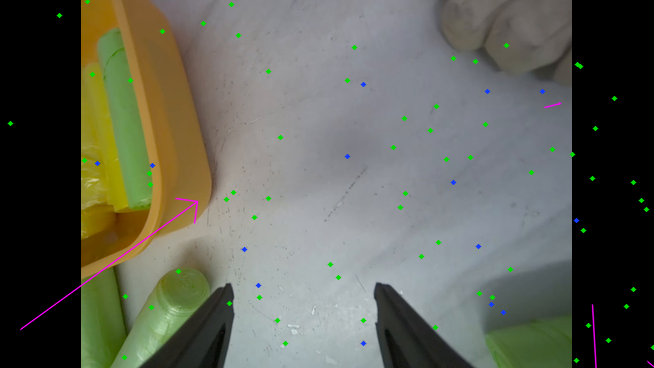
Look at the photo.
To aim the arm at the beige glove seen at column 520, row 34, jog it 13.1 cm to the right and 10.5 cm up.
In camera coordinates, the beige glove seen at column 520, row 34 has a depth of 12.4 cm.
